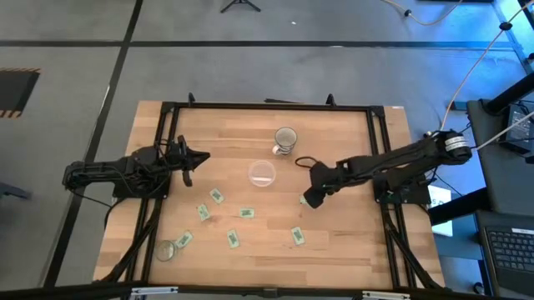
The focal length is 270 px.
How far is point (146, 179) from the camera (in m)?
0.910
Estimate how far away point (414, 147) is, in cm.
69.3
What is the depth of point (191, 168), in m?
0.885
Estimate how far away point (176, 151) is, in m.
0.825
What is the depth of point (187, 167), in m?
0.872
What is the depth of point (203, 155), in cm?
90.2
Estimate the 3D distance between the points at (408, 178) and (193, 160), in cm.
70.7
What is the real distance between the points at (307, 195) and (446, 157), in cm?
40.1
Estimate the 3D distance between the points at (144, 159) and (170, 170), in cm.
10.9
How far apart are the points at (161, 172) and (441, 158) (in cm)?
82.0
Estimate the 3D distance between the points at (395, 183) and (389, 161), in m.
0.218
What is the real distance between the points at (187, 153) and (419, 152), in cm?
69.5
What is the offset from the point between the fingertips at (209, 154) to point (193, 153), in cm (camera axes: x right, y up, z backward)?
-5.0, 0.3, 1.7
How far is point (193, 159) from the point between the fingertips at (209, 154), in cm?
5.8
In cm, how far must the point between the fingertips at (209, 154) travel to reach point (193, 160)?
5.9
